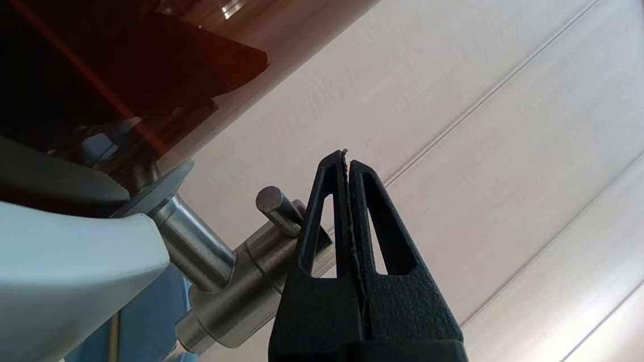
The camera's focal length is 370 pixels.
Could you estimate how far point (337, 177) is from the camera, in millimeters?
Roughly 121 millimeters.
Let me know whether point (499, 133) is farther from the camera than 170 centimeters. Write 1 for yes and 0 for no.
0
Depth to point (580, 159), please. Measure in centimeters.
Roughly 103.7 centimeters.
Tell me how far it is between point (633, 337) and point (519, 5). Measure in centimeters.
Roughly 105.8 centimeters.
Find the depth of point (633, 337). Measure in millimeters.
Roughly 1158 millimeters.
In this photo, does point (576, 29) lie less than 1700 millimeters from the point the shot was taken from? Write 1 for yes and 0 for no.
1
